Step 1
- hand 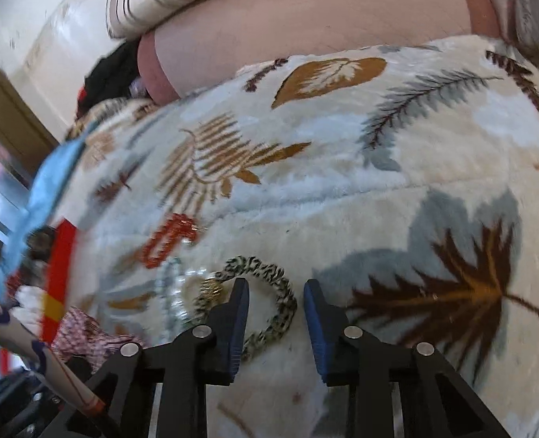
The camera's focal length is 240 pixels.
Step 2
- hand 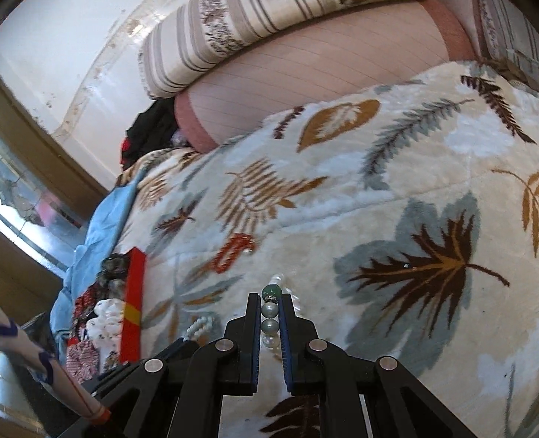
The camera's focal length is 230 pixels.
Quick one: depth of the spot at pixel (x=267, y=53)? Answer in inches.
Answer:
~15.8 inches
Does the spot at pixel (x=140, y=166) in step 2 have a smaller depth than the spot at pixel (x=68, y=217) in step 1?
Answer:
nope
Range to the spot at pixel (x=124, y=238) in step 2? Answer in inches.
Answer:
~18.6 inches
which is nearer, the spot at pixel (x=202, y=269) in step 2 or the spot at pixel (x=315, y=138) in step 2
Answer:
the spot at pixel (x=202, y=269) in step 2
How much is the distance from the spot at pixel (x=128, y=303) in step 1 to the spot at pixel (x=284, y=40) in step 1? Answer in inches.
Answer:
~17.4 inches
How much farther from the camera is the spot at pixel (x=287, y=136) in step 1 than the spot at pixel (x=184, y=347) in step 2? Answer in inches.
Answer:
1.5 inches
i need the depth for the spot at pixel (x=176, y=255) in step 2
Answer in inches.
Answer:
~11.9 inches
